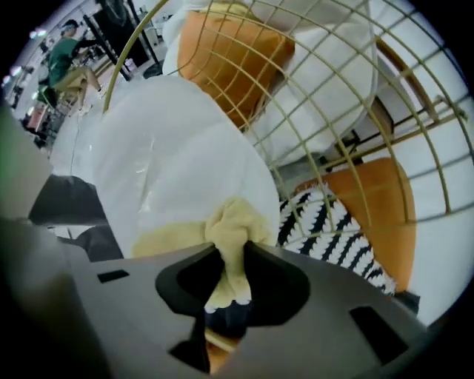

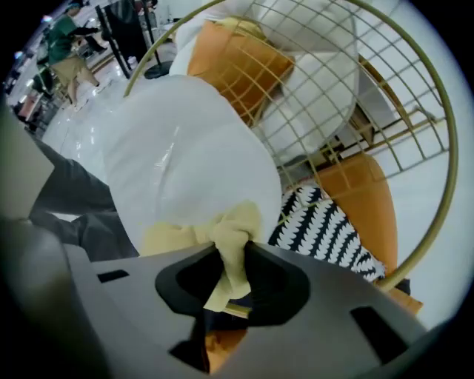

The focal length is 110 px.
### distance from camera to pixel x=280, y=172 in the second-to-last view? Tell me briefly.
0.55 m.

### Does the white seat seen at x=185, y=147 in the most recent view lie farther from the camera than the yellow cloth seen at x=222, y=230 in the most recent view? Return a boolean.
True

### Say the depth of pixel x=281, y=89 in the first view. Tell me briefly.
0.29 m.

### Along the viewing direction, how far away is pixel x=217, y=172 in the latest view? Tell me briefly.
0.19 m or so.

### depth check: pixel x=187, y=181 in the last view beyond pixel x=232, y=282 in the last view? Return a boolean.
True

